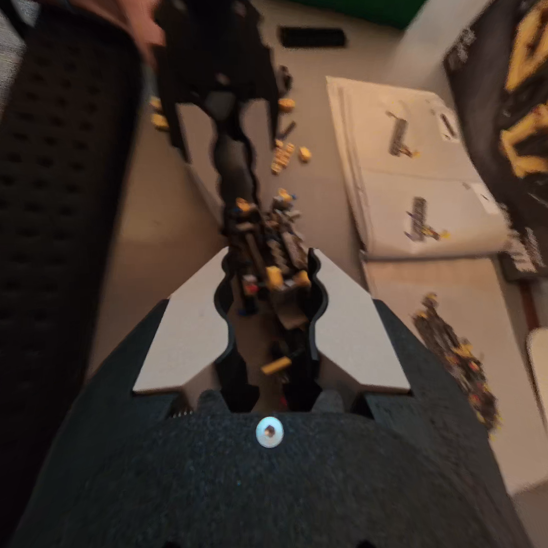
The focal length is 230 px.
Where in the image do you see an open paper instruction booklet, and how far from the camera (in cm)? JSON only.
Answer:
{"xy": [409, 183], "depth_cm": 30.3}

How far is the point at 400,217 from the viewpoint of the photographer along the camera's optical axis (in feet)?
0.922

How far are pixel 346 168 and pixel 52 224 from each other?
30.7 cm

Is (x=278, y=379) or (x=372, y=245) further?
(x=372, y=245)

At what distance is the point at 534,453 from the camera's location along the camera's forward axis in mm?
259

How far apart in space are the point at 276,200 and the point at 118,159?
159mm

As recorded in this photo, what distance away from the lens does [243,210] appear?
0.738 ft

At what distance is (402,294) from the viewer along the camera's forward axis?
26.8cm

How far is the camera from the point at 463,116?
35.7 centimetres

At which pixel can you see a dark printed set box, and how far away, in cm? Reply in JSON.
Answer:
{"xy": [510, 98], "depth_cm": 30.0}

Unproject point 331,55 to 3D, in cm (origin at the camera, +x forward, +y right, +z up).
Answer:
(33.4, 8.4, 31.7)

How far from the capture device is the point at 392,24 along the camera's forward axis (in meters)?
0.376

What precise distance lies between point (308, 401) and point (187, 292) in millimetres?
161

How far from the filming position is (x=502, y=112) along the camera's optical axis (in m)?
0.308

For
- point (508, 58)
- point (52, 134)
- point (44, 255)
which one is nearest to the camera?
point (44, 255)

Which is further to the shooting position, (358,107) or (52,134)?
(358,107)

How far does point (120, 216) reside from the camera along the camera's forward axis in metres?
0.223

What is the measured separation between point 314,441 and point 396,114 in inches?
16.76

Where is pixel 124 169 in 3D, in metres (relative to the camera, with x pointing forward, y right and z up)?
(0.231, -0.151, 0.105)
